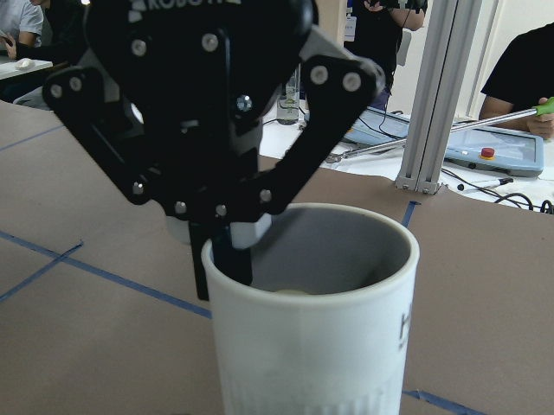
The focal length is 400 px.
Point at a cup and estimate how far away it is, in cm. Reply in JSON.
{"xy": [311, 329], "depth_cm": 14.8}
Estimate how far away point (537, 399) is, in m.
0.36
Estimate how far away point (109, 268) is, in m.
0.51
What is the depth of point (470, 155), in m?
0.98
